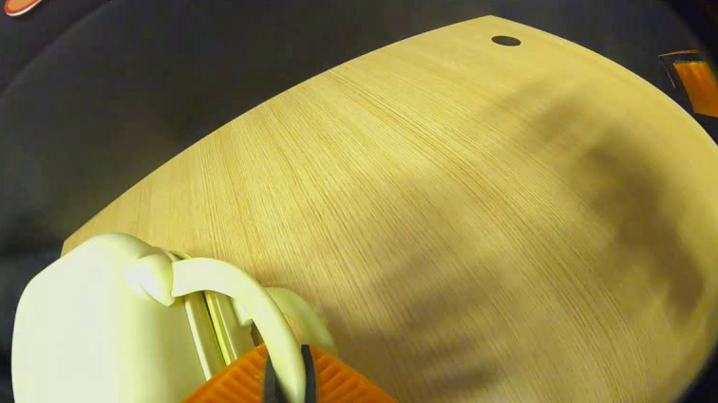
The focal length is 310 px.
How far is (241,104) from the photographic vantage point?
1.497ft

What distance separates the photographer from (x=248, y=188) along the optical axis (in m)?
0.385

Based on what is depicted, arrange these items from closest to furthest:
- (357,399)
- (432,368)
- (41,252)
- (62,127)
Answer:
(357,399) → (432,368) → (62,127) → (41,252)

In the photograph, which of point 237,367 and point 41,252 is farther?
point 41,252

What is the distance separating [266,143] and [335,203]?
0.186m

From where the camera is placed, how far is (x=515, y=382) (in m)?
0.174

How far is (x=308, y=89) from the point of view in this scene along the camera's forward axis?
0.508m

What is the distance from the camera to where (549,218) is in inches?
9.92

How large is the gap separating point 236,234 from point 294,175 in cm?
11.2

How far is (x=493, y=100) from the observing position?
1.220ft

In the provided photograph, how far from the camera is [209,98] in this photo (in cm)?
41.1

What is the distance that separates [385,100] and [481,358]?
38.7 centimetres

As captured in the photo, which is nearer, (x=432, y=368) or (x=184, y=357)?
(x=184, y=357)

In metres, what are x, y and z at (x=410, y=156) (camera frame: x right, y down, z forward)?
(0.061, -0.058, 0.344)

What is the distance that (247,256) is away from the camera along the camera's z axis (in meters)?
0.315

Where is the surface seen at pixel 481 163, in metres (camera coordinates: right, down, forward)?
(0.136, -0.047, 0.311)

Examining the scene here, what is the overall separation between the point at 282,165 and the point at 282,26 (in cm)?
24.7

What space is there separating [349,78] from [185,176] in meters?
0.344

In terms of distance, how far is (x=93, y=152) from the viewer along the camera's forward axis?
1.126ft

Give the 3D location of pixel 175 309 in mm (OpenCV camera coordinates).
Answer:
(-110, 76, 151)

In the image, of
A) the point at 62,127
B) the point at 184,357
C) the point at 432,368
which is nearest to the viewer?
the point at 184,357

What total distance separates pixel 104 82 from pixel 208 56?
0.157 meters

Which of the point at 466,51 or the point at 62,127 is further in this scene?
the point at 466,51
